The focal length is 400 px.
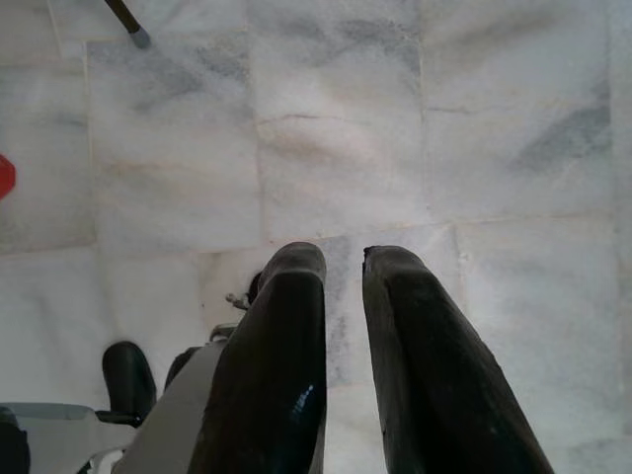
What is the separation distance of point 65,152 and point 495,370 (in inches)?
29.31

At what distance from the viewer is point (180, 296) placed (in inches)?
25.74

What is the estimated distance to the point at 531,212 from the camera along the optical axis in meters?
0.683

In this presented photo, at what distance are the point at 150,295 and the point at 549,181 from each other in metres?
0.702

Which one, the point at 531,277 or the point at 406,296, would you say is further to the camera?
the point at 531,277

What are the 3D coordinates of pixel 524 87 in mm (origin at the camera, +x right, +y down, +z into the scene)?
(363, -254, 685)

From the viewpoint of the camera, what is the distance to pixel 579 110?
0.690 meters

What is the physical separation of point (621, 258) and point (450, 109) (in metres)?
0.396

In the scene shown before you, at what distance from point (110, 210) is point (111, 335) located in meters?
0.203

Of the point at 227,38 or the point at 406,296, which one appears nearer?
the point at 406,296

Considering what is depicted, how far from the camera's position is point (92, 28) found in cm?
65.2

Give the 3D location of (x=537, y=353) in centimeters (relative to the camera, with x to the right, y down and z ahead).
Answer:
(38.4, 20.4, 68.5)

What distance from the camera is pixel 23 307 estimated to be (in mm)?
645

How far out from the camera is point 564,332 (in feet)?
2.253

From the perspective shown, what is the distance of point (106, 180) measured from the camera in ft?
2.134

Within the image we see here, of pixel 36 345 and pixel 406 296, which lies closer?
pixel 406 296

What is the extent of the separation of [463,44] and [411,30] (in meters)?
0.094

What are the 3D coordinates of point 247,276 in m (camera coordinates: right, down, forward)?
(-0.112, 0.070, 0.659)

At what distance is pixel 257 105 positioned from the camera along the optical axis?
0.664m

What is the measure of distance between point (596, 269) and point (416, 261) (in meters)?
0.762

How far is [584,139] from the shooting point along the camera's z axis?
690mm
